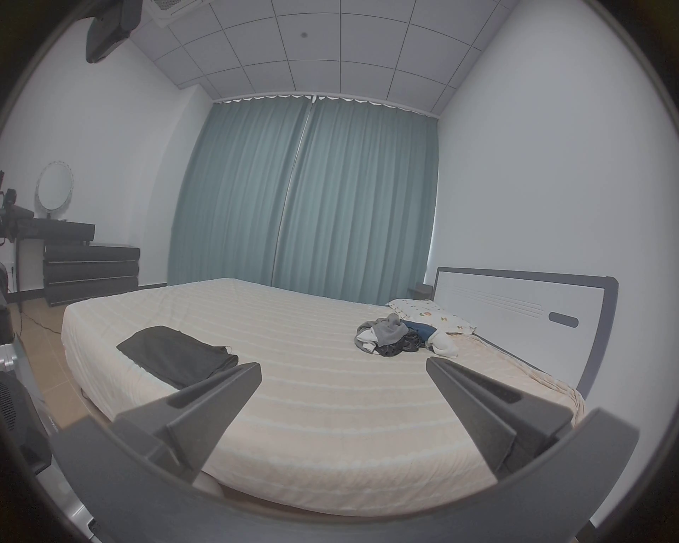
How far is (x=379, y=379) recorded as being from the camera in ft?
1.67

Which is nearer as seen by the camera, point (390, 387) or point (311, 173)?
point (390, 387)

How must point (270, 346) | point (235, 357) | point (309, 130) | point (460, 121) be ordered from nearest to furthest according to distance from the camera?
point (235, 357) → point (270, 346) → point (460, 121) → point (309, 130)

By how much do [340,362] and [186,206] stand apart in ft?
8.87

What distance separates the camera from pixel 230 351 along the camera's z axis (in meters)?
0.50

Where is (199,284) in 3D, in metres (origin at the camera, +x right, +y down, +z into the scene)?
(-1.048, 0.093, 1.168)

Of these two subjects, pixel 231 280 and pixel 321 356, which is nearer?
pixel 321 356

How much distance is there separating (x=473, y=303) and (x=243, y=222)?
234.6cm

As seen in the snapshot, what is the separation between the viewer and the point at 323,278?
6.521 ft

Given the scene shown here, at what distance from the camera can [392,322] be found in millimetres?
751

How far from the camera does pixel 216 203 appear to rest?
1928 mm

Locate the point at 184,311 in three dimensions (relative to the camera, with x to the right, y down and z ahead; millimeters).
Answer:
(-688, 178, 653)

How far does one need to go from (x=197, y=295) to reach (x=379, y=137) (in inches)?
94.43

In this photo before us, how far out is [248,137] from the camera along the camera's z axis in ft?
6.17

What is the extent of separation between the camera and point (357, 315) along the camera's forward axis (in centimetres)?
124.0

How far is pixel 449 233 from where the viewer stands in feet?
5.13

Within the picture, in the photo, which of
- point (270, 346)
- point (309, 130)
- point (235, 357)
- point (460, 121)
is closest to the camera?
point (235, 357)

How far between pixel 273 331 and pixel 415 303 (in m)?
1.18

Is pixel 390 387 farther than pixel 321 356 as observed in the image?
No

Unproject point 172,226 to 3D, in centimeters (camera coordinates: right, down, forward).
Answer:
(-228.0, -61.2, 192.6)

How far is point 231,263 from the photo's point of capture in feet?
6.51

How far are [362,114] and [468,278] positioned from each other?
224.2 centimetres

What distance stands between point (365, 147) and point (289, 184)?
0.99m
